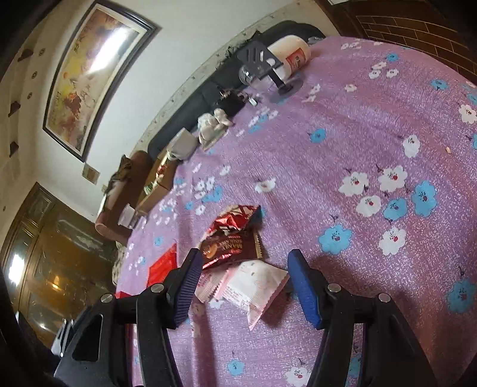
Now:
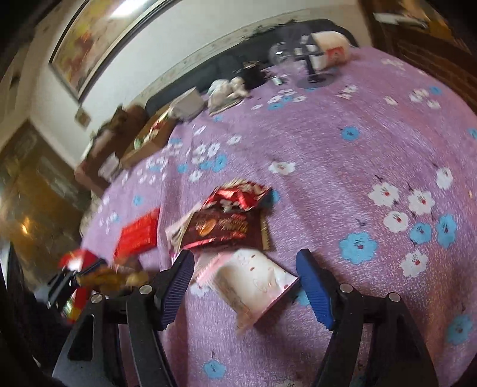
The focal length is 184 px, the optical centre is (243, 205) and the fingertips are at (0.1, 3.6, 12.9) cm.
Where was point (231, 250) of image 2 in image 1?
[236, 265]
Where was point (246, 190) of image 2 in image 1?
[237, 213]
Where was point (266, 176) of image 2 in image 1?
[253, 196]
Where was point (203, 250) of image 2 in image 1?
[212, 270]
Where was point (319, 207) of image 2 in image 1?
[298, 212]
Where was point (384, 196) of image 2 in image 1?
[354, 186]
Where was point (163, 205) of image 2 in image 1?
[178, 240]
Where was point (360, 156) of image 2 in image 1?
[328, 154]
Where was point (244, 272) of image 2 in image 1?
[247, 278]
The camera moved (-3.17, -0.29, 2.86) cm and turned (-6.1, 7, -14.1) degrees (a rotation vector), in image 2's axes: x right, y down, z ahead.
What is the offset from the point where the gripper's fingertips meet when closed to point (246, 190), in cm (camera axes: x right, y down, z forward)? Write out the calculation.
Match in image 1: (237, 213)
Lens distortion: small
Without the rotation = (237, 213) rotated by (6.1, -7, 14.1) degrees = (215, 189)
Disparity in x = 215 - 246 = -31 px
Pixels from centre = 215 - 243 = -28 px
Depth = (focal length * move right - pixels from centre * move ahead) / disparity = (184 * (-3.17) - (-28) * 2.86) / (-31) = (-583.28 - (-80.08)) / (-31) = -503.2 / (-31) = 16.2 cm
Right of the camera = (x - centre x) * depth / focal length = (246 - 243) * 16.2 / 184 = 0.3 cm
Down from the camera = (y - centre y) * depth / focal length = (190 - 205) * 16.2 / 184 = -1.3 cm
Offset = (right, down, depth) - fingertips = (0.3, -1.3, 16.2) - (0.1, 3.6, 12.9) = (0.2, -4.9, 3.3) cm
If I closed now, would that point be between the fingertips? no
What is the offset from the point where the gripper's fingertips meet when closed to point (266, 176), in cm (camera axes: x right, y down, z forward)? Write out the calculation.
Match in image 1: (253, 196)
Lens distortion: small
Without the rotation = (253, 196) rotated by (6.1, -7, 14.1) degrees = (235, 176)
Disparity in x = 235 - 266 = -31 px
Pixels from centre = 235 - 243 = -8 px
Depth = (focal length * move right - pixels from centre * move ahead) / disparity = (184 * (-3.17) - (-8) * 2.86) / (-31) = (-583.28 - (-22.88)) / (-31) = -560.4 / (-31) = 18.1 cm
Right of the camera = (x - centre x) * depth / focal length = (266 - 243) * 18.1 / 184 = 2.3 cm
Down from the camera = (y - centre y) * depth / focal length = (176 - 205) * 18.1 / 184 = -2.9 cm
Offset = (right, down, depth) - fingertips = (2.3, -2.9, 18.1) - (0.1, 3.6, 12.9) = (2.2, -6.5, 5.2) cm
If I closed now, would that point be between the fingertips? no
